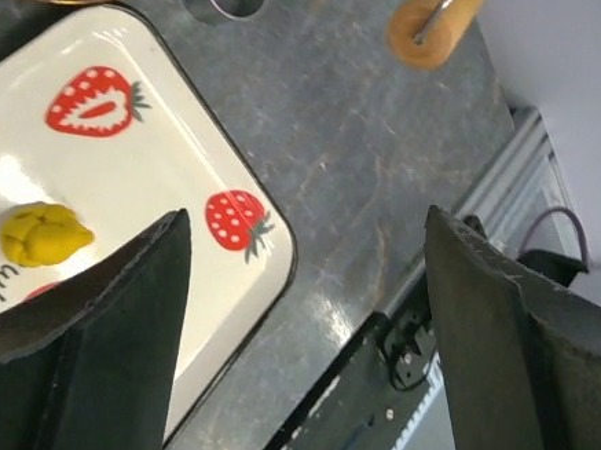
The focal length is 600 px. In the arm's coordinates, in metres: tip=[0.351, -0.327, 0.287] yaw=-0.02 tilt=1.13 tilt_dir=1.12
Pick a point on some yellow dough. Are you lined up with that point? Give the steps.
Yellow dough: at (46, 236)
Where the gripper would land if lowered vertically: (12, 207)
Offset right in the image ~ 0.010 m
Offset up in the image ~ -0.016 m
Image right, in the arm's axes = (cos(yaw), sin(yaw)) = (cos(-0.02), sin(-0.02)) = (1.000, -0.020)
Image up, in the arm's axes = (-sin(yaw), cos(yaw)) = (0.020, 1.000)
Move = offset right * image right + offset up * image up = 0.010 * (1.000, -0.020) + (-0.016) * (0.020, 1.000) = (0.010, -0.016) m
Target = tip + move = (0.351, -0.327) + (0.010, -0.016) = (0.361, -0.343) m
Distance to move = sqrt(0.010**2 + (-0.016)**2) = 0.019 m
Lined up (within 0.02 m)? 0.019 < 0.02, so yes
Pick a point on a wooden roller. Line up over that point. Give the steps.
Wooden roller: at (429, 22)
Where the gripper would land if lowered vertically: (12, 207)
Offset right in the image ~ 0.167 m
Offset up in the image ~ 0.103 m
Image right, in the arm's axes = (cos(yaw), sin(yaw)) = (cos(-0.02), sin(-0.02)) = (1.000, -0.020)
Image up, in the arm's axes = (-sin(yaw), cos(yaw)) = (0.020, 1.000)
Move = offset right * image right + offset up * image up = 0.167 * (1.000, -0.020) + 0.103 * (0.020, 1.000) = (0.169, 0.100) m
Target = tip + move = (0.351, -0.327) + (0.169, 0.100) = (0.520, -0.227) m
Distance to move = sqrt(0.169**2 + 0.100**2) = 0.196 m
Lined up before the move (within 0.02 m)? 0.196 >= 0.02, so no
